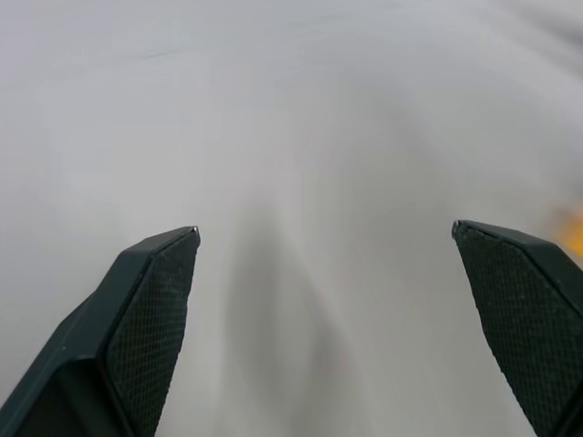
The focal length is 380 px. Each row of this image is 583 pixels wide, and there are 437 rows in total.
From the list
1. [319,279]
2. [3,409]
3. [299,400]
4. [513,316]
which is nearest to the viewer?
[3,409]

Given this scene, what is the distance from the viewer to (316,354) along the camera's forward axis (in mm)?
134

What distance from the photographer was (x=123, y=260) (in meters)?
0.071

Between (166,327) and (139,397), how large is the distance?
1.4 centimetres

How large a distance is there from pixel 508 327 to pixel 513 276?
1.1cm

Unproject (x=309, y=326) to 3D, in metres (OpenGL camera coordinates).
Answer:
(0.007, -0.040, -0.141)

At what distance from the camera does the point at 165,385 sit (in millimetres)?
74

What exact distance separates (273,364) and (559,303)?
0.093m

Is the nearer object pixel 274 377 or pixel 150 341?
pixel 150 341

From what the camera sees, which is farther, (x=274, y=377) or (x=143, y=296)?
(x=274, y=377)

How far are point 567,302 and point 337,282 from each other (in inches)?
3.85

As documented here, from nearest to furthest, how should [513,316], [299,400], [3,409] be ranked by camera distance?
[3,409], [513,316], [299,400]

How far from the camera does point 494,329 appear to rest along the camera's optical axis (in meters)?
0.080

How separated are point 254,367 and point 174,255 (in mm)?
63

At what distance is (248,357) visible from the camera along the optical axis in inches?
5.12

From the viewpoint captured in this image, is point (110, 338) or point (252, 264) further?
point (252, 264)

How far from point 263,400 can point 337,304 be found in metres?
0.046

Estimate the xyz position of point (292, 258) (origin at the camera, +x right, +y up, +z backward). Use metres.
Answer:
(0.001, -0.017, -0.160)

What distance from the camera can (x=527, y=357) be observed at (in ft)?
0.227

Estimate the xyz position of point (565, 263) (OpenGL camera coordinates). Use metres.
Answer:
(0.050, -0.008, -0.068)

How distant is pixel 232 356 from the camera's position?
129 millimetres

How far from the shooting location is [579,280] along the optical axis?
0.064 metres

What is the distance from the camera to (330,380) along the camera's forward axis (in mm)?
128
